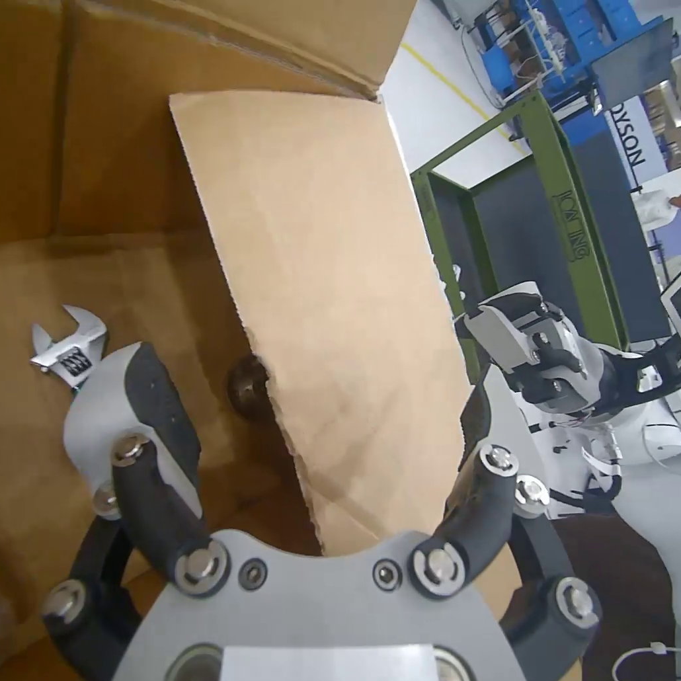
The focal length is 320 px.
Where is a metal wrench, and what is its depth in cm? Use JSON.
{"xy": [70, 354], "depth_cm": 18.6}
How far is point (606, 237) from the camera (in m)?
1.036
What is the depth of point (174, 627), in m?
0.051
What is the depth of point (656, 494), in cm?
28.6
